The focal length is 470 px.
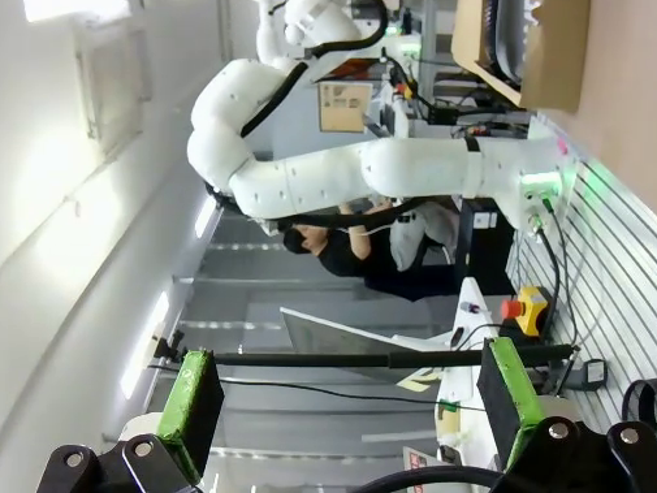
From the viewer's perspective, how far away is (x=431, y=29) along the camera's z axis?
2.085m

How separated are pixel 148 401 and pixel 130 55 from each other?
2392 mm

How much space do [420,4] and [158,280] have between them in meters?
2.681

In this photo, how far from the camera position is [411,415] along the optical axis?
3.136 meters

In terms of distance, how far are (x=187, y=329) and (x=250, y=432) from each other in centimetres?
103.2

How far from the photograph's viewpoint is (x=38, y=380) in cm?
200.6

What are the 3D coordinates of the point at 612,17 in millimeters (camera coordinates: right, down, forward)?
(318, -252, 417)

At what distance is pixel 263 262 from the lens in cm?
441.3

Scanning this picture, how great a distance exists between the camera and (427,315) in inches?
145.94

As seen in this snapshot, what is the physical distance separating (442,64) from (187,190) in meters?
2.639

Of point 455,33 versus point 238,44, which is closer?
point 455,33

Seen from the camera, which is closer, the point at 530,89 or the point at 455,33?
the point at 530,89

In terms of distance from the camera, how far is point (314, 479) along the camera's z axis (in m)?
2.719

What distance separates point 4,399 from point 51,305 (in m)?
0.585

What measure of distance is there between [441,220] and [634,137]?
2.463m

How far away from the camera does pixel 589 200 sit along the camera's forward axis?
2.432 ft

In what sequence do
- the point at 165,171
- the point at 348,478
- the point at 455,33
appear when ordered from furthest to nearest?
the point at 165,171
the point at 348,478
the point at 455,33

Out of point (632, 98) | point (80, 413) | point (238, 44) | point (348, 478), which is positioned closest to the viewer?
point (632, 98)

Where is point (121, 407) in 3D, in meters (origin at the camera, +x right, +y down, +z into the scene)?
(-1.365, 1.078, 2.814)

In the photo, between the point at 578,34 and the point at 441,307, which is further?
the point at 441,307

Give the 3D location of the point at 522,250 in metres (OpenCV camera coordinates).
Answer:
(0.459, 0.011, 1.060)

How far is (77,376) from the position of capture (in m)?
2.359

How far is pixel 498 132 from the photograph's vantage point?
2.474m
